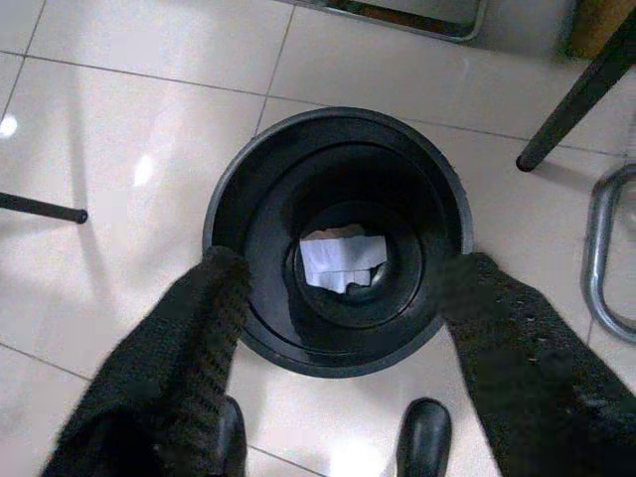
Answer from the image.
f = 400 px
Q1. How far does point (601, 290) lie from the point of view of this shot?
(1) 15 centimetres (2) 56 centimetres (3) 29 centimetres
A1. (2) 56 centimetres

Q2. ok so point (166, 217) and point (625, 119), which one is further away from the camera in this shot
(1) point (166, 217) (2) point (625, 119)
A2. (1) point (166, 217)

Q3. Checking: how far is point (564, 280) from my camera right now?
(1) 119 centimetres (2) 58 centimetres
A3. (2) 58 centimetres

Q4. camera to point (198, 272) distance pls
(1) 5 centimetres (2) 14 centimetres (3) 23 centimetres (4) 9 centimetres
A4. (4) 9 centimetres

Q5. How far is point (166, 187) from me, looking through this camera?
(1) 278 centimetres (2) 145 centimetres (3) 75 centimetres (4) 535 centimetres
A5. (3) 75 centimetres

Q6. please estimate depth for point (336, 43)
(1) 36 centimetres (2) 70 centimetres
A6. (2) 70 centimetres

